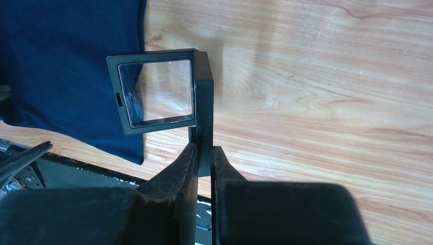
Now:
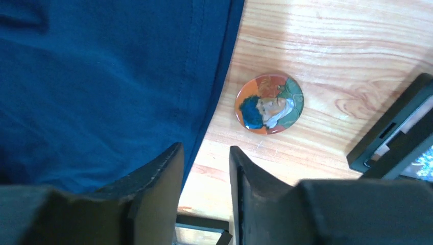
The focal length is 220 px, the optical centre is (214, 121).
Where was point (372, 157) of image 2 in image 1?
out of view
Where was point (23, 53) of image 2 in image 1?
out of view
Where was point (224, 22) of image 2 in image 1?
out of view
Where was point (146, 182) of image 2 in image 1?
on the gripper
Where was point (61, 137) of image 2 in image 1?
out of view
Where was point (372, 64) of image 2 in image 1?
out of view
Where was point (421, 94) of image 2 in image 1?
out of view
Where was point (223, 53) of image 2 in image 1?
out of view
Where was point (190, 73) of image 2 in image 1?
out of view
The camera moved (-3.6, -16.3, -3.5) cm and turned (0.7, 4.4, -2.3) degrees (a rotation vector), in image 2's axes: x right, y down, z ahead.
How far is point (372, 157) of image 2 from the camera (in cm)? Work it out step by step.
Match in image 1: out of view, so can't triangulate
Depth ≈ 14.1 cm
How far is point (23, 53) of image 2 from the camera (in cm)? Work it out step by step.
Match in image 1: out of view, so can't triangulate
Depth ≈ 15.9 cm
